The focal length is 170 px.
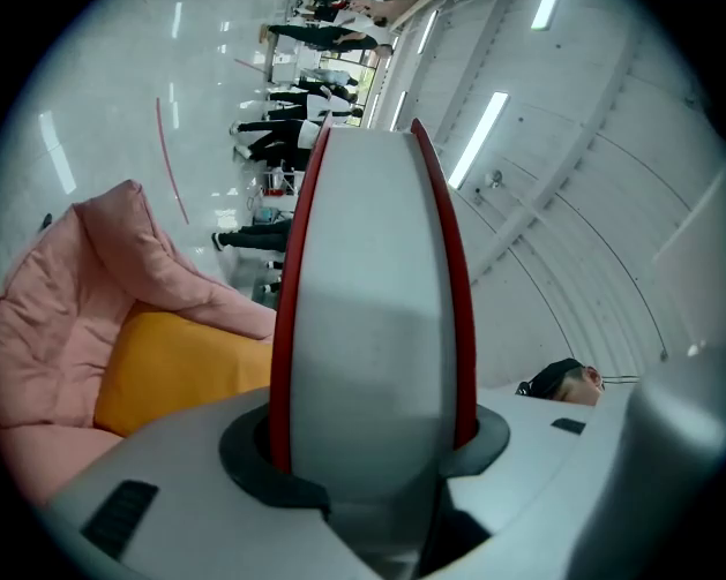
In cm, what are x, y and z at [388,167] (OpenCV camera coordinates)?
(1.3, -6.4, 8.0)

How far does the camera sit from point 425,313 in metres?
0.063

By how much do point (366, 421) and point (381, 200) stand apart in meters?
0.091

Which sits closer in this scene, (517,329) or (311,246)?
(311,246)

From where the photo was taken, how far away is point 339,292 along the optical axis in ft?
0.210

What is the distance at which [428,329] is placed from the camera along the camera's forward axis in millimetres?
62

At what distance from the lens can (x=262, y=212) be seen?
2.523 meters

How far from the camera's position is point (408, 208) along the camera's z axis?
0.242 feet

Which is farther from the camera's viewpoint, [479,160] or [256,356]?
[479,160]

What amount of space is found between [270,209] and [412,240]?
11.076ft

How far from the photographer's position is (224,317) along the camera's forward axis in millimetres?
501

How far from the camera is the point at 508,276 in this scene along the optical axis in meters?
1.519

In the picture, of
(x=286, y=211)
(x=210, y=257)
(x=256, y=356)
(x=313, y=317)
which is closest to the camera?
(x=313, y=317)

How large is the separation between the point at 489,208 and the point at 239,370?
2.532 meters

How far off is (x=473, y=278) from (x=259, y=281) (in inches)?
108.81

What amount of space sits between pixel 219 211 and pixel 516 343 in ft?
10.917

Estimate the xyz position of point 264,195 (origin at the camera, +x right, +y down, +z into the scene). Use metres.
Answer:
(-1.828, -1.765, 2.784)

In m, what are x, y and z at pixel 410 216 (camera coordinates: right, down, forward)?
(0.021, -0.033, 0.073)

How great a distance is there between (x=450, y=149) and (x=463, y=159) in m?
1.041

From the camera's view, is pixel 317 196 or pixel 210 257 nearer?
pixel 317 196

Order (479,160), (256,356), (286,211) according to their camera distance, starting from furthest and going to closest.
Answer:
(286,211) → (479,160) → (256,356)

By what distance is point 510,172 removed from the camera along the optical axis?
4.383ft

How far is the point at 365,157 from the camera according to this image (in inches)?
3.21
